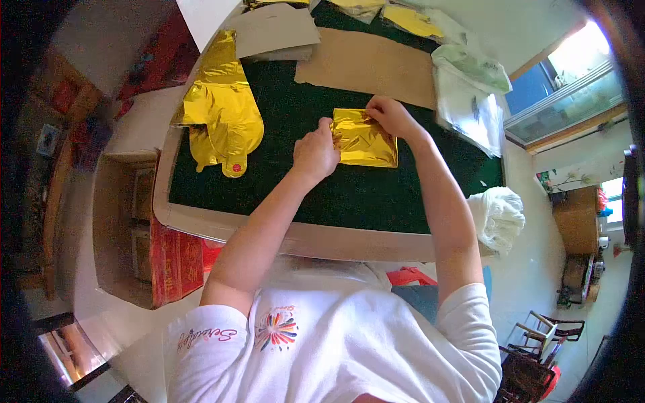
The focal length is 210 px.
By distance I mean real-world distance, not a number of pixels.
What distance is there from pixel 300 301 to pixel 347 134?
0.30 meters

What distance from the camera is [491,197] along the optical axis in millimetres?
367

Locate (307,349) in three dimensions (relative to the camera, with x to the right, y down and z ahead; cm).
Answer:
(-1.9, 16.7, 18.4)

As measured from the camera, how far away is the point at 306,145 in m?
0.31

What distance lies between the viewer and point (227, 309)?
8.44 inches

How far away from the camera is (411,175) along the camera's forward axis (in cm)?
38.8

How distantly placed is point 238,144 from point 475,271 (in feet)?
1.51

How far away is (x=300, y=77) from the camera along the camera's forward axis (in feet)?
1.29

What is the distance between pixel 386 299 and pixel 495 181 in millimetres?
478

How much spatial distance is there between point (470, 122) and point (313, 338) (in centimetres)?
57.8

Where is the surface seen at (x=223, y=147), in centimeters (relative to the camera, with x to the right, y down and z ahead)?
(-19.1, -9.8, 35.0)

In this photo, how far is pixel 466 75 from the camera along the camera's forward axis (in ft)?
1.38

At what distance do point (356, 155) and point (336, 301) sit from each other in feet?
0.84

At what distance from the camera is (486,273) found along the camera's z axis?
2.419 ft

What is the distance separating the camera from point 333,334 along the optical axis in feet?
0.69

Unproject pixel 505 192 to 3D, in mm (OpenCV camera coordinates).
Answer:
(492, -17, 400)

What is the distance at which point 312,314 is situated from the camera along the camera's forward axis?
23.4 cm

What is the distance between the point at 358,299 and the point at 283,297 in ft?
0.34
